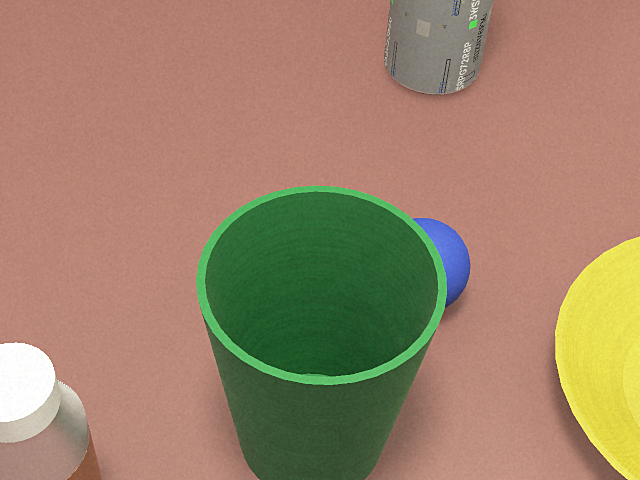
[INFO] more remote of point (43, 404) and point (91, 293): point (91, 293)
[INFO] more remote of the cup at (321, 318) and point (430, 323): the cup at (321, 318)
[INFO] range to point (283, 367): 45.2 cm
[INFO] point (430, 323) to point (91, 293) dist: 19.3 cm
